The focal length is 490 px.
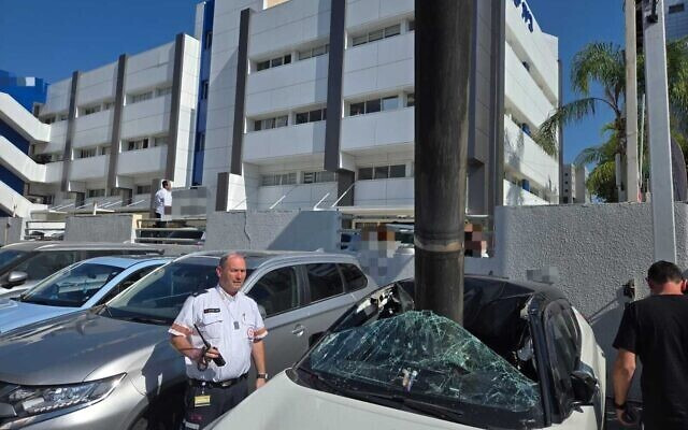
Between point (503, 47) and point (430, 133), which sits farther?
point (503, 47)

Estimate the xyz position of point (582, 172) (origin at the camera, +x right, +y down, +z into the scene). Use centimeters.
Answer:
(401, -72, 822)

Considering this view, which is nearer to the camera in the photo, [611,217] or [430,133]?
[430,133]

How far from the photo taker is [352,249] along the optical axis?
27.8ft

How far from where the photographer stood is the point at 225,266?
130 inches

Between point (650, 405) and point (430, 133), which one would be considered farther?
point (650, 405)

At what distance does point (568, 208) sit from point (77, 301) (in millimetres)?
5896

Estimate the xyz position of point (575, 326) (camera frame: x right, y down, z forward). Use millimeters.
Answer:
(1774, 852, 3734)

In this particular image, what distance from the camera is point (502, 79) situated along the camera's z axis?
870 inches

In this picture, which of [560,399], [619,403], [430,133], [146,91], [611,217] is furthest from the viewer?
[146,91]

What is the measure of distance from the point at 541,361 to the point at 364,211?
19.0 metres

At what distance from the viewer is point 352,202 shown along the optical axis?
23.2m

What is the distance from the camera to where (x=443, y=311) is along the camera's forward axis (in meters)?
2.38

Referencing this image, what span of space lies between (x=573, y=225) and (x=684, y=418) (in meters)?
3.65

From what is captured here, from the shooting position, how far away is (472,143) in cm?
1905

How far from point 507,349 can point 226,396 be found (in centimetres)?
197

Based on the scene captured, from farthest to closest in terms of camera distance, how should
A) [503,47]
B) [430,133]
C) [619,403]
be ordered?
[503,47] > [619,403] > [430,133]

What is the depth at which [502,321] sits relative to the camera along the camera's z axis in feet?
12.1

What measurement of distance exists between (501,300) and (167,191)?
39.5ft

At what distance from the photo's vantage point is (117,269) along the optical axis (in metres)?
5.99

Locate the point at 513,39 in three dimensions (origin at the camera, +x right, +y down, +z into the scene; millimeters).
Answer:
(8696, -9027, 25047)

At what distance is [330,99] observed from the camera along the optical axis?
23219 millimetres

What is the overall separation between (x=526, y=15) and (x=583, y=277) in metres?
26.1
